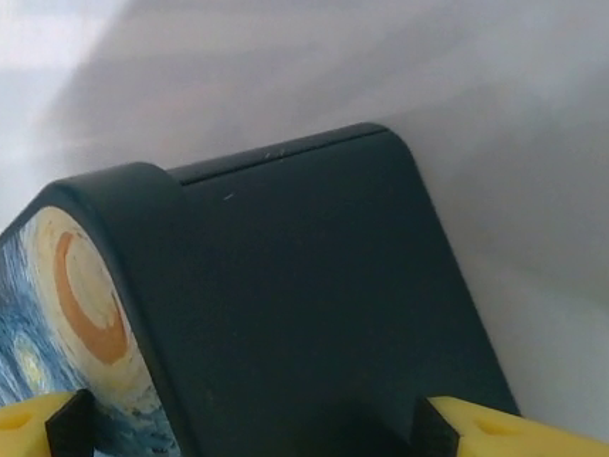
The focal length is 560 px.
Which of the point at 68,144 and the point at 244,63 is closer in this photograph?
the point at 244,63

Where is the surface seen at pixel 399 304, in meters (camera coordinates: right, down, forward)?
(0.017, 0.014, 0.104)

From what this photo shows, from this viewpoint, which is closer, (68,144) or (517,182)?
(517,182)

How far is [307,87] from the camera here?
0.450 ft

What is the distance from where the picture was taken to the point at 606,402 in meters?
0.112

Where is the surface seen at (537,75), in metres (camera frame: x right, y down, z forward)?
(0.041, -0.027, 0.103)

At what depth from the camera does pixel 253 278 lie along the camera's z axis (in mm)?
85

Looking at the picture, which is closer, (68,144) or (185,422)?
(185,422)

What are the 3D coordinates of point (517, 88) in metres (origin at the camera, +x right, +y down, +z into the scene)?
(0.039, -0.026, 0.106)

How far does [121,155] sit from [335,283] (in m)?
0.135

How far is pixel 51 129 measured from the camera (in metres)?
0.235

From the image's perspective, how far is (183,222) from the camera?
7.9 cm

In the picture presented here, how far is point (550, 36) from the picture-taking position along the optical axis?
100 millimetres

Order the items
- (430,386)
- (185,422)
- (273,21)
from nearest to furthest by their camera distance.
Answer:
(185,422) < (430,386) < (273,21)

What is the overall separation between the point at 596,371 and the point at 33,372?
108mm

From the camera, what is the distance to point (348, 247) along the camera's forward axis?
0.100 m

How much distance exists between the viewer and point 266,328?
83mm

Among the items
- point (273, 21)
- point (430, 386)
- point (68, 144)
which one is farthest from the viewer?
point (68, 144)

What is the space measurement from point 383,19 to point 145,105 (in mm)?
95

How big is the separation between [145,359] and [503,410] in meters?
0.079

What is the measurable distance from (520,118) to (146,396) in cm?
8.2

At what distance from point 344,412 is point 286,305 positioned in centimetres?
1.9

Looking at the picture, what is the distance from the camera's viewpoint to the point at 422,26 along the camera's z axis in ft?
0.375
